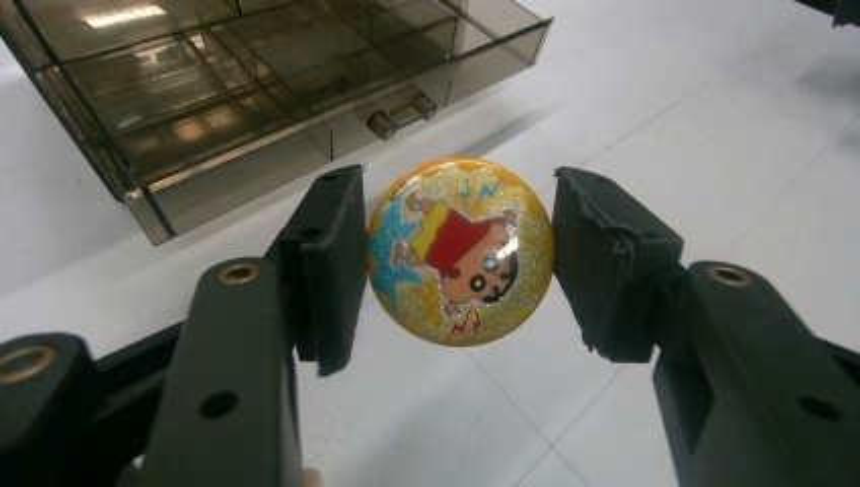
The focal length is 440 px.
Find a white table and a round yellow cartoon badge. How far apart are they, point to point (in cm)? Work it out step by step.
White table: at (710, 130), depth ≈ 30.6 cm
Round yellow cartoon badge: at (461, 254), depth ≈ 9.4 cm
Offset in the image plane ≈ 20.7 cm
Depth offset = 30.6 - 9.4 = 21.2 cm
Total distance = sqrt(offset in the image plane^2 + depth offset^2) = sqrt(20.7^2 + 21.2^2) = 29.6 cm
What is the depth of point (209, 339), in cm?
6.1
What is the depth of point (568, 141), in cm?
28.1
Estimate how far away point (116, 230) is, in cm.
20.6
